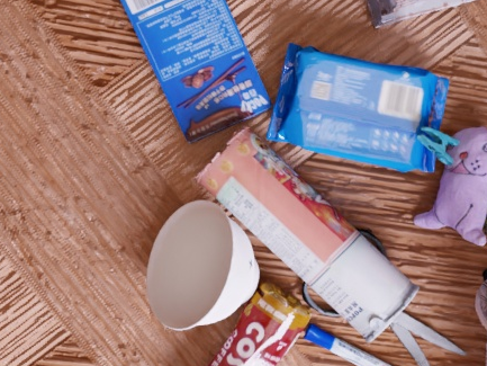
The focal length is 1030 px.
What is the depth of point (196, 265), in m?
0.906
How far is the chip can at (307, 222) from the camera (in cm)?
93.5
